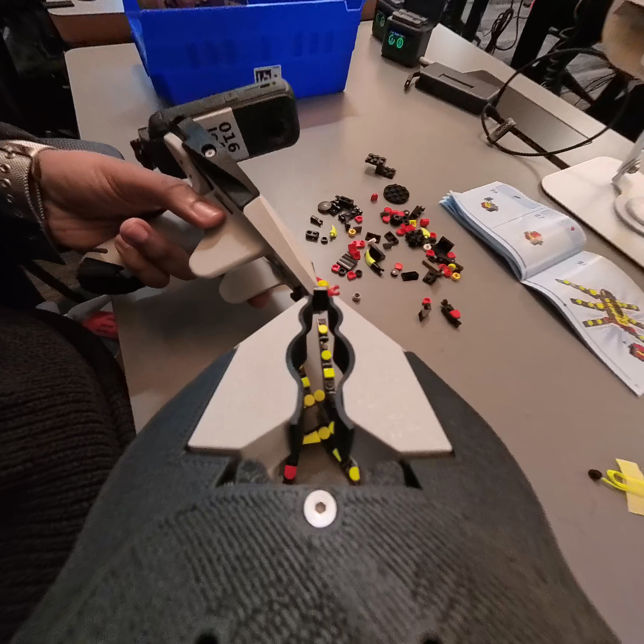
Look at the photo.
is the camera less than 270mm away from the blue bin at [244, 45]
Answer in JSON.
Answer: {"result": false}
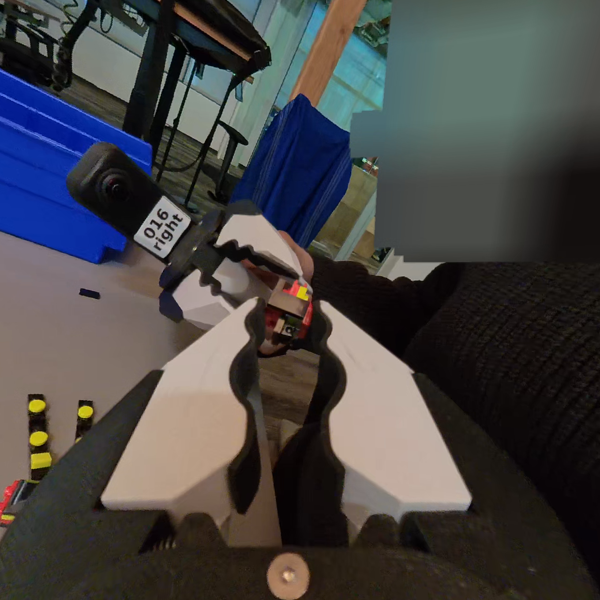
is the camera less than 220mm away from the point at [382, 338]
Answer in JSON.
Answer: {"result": false}
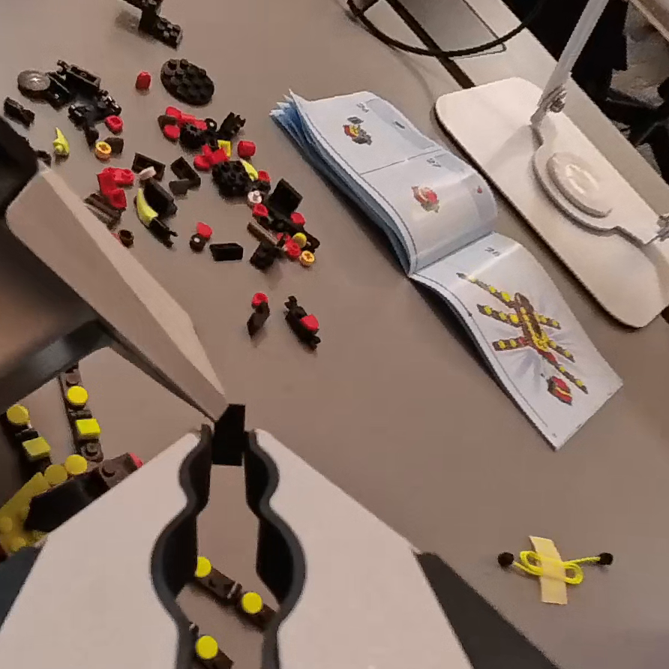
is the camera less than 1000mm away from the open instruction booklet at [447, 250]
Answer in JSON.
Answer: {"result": true}
